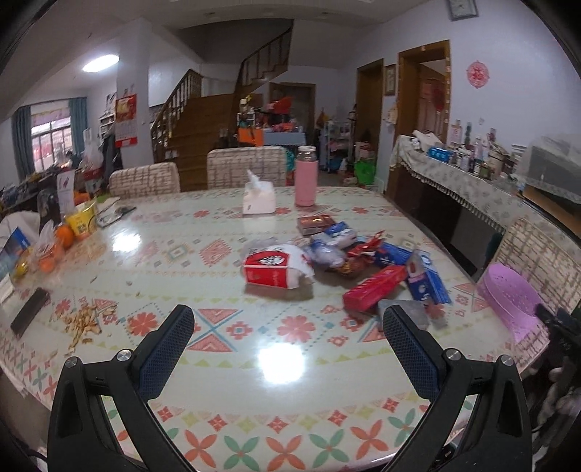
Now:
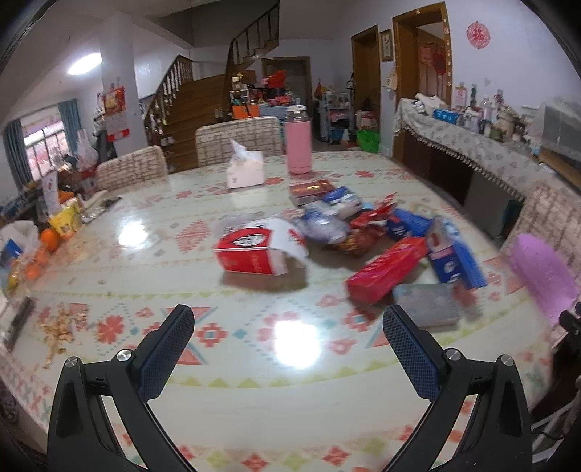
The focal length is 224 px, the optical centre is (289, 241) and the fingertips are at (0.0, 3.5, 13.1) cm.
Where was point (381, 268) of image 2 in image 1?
[370, 287]
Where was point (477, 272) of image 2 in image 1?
[443, 293]
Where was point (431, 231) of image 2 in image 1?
[410, 261]
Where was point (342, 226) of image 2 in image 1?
[342, 254]
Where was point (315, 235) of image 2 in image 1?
[321, 260]
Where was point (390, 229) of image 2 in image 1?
[378, 259]
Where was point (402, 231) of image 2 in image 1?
[387, 260]
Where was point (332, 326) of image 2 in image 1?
[332, 326]
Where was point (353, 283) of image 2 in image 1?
[348, 296]
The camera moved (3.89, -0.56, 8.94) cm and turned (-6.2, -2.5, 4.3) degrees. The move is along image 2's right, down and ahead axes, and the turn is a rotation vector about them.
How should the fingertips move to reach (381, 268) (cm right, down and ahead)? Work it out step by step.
Same point in image 1: (370, 287)
Lens distortion: too large to triangulate
Depth by eye ≈ 24.5 cm
Right of the camera ≈ 10.8 cm
Down from the camera ≈ 3.2 cm
From the fingertips = (right, down, depth) - fingertips = (10.8, 3.2, 24.5) - (0.0, 3.5, 13.1) = (10.8, -0.3, 11.4) cm
Is that point where the fingertips would close? no
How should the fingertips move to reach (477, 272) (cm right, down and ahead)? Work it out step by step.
Same point in image 1: (443, 293)
Lens distortion: too large to triangulate
Depth by eye ≈ 19.8 cm
Right of the camera ≈ 22.9 cm
Down from the camera ≈ 3.8 cm
From the fingertips = (right, down, depth) - fingertips = (22.9, 3.8, 19.8) - (0.0, 3.5, 13.1) = (22.9, 0.3, 6.7) cm
Is that point where the fingertips would close? no
